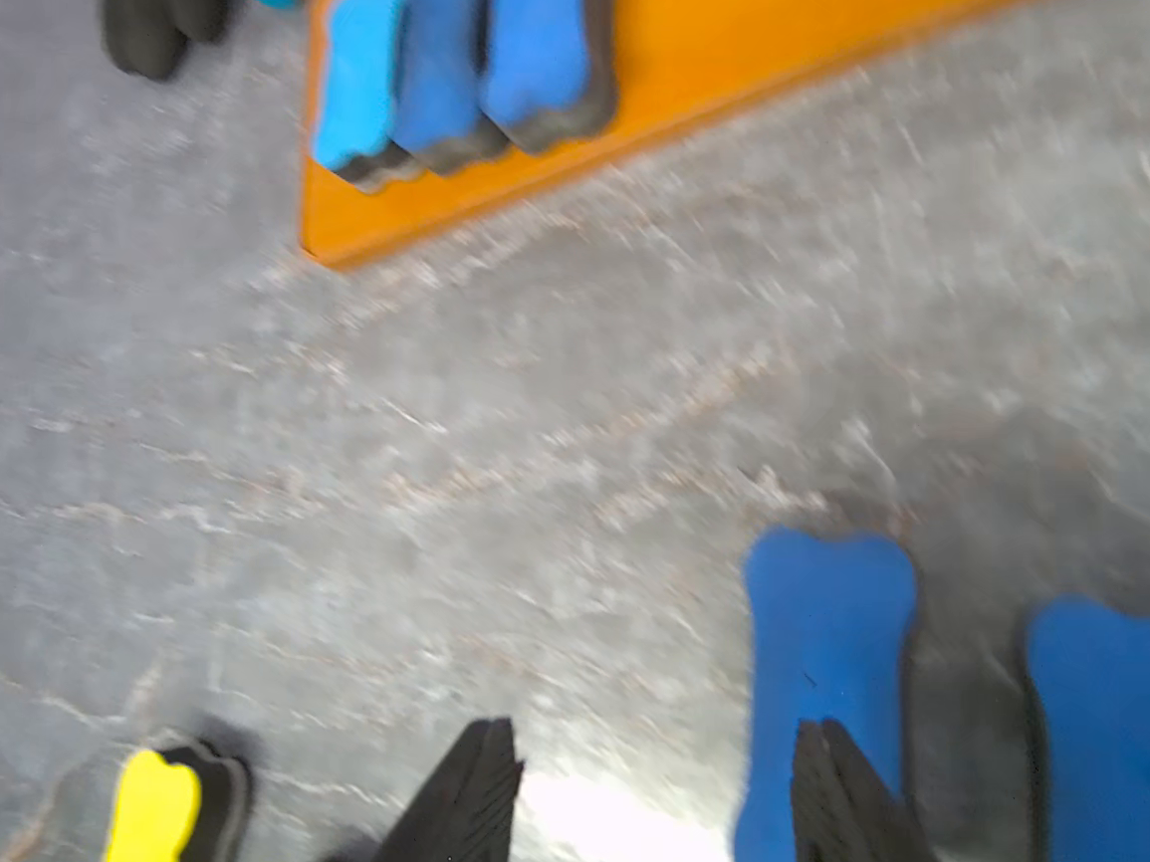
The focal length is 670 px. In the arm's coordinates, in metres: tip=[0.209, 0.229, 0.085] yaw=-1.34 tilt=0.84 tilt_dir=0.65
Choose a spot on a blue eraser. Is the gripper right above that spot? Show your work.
Blue eraser: at (552, 7)
Where the gripper would land: (754, 708)
Gap right in the image ≈ -0.052 m
Gap up in the image ≈ 0.180 m
Image right, in the arm's axes = (cos(yaw), sin(yaw)) = (cos(-1.34), sin(-1.34)) = (0.229, -0.973)
Image up, in the arm's axes = (-sin(yaw), cos(yaw)) = (0.973, 0.229)
Move = gap right * image right + gap up * image up = -0.052 * (0.229, -0.973) + 0.180 * (0.973, 0.229) = (0.163, 0.092) m
New position = tip + move = (0.209, 0.229) + (0.163, 0.092) = (0.372, 0.321) m
Length of the move = sqrt(0.163^2 + 0.092^2) = 0.187 m
Lined up (within 0.02 m)? 0.187 >= 0.02, so no
